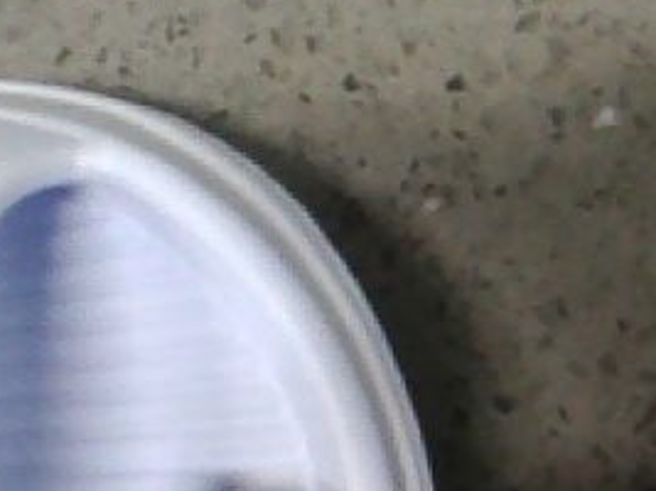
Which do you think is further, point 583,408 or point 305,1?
point 305,1

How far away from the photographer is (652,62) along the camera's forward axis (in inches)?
5.85

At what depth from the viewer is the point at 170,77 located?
16.9 centimetres

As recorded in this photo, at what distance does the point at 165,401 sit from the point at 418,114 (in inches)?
1.93

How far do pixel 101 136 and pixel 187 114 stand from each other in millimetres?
27

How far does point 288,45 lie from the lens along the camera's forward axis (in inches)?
6.47

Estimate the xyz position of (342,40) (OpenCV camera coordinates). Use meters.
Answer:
(0.002, -0.028, 0.162)

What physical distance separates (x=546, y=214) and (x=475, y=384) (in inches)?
0.90

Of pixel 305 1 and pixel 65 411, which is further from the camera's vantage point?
pixel 305 1

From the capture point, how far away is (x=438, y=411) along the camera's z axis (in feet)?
0.484

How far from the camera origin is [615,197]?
14.6 cm

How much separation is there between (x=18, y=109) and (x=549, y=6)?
67 mm

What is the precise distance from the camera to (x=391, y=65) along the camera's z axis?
6.26 inches

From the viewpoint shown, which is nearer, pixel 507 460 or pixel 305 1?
pixel 507 460

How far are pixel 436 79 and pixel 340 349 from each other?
48 millimetres

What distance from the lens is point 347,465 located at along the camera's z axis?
0.123 m

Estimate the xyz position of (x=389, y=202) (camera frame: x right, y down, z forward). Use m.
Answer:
(0.008, -0.006, 0.155)

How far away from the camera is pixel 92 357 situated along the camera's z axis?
0.474 feet

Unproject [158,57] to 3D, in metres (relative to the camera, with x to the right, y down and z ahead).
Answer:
(-0.023, -0.026, 0.170)

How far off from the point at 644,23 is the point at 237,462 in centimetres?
7.4

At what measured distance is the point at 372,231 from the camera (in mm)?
155
